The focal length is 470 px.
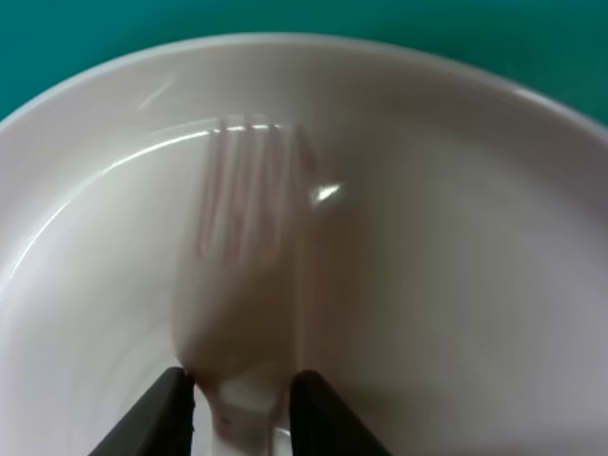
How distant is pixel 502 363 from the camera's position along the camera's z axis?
92 mm

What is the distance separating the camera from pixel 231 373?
0.336 feet

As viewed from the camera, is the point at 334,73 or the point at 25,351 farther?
the point at 25,351

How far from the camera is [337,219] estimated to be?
96mm

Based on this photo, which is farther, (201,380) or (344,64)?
(201,380)

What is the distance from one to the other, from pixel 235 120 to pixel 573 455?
0.086 meters

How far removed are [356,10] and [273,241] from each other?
0.048m

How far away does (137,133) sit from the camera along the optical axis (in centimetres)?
9.5

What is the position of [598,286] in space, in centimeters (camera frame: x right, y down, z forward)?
(4.9, 1.0, 8.8)

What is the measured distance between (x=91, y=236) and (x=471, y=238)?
0.259 ft

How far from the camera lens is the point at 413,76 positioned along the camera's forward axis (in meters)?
0.083

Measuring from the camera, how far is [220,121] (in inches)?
3.72

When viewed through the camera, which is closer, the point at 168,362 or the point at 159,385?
the point at 159,385

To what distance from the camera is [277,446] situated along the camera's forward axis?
103mm

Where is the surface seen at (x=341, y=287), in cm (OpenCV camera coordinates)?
(0.7, 1.2, 9.8)

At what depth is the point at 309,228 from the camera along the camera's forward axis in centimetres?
9.7

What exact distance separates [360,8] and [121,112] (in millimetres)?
50

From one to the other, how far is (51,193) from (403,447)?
0.298 feet

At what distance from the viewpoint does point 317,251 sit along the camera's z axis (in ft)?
0.319

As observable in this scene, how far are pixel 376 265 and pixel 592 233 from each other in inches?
1.42

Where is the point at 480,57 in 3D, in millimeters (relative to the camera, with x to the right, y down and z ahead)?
(31, -31, 90)
